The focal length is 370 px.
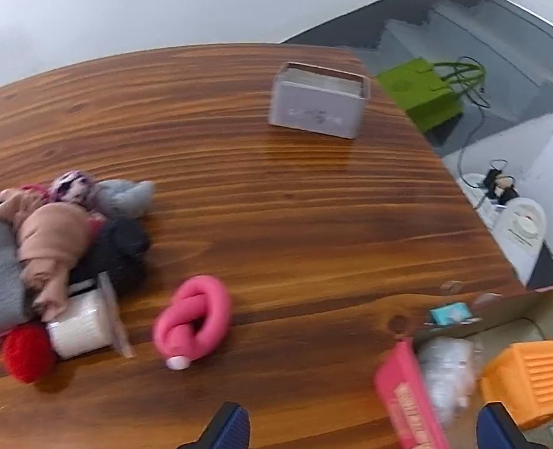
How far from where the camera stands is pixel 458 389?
19.5cm

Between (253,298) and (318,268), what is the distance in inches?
2.37

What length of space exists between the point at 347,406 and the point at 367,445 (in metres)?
0.03

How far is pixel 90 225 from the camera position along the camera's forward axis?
0.830 feet

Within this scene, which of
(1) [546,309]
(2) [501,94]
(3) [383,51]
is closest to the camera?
(1) [546,309]

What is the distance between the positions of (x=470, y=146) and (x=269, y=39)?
1133 millimetres

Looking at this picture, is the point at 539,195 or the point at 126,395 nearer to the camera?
the point at 126,395

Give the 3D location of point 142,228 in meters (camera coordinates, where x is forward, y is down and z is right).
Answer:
(0.266, -0.001, -0.100)

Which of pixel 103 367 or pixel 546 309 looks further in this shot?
pixel 546 309

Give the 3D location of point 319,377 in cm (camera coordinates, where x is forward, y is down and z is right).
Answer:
(23.7, 10.3, 2.7)

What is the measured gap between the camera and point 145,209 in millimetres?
319

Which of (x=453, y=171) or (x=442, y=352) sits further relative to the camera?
(x=453, y=171)

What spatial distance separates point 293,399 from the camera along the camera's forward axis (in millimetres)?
225

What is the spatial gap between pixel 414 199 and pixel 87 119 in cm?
43.3

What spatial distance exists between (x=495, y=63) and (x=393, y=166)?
1.16m

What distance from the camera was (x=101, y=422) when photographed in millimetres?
204

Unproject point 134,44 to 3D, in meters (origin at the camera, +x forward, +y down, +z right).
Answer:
(1.647, -0.931, -0.753)

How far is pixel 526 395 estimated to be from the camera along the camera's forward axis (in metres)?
0.18

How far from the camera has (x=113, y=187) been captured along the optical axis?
30.8cm

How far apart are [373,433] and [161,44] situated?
1.93 metres

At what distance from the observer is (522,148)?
1.16 meters

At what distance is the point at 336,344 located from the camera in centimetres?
25.6

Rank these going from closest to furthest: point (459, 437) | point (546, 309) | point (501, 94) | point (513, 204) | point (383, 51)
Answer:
1. point (459, 437)
2. point (546, 309)
3. point (513, 204)
4. point (501, 94)
5. point (383, 51)
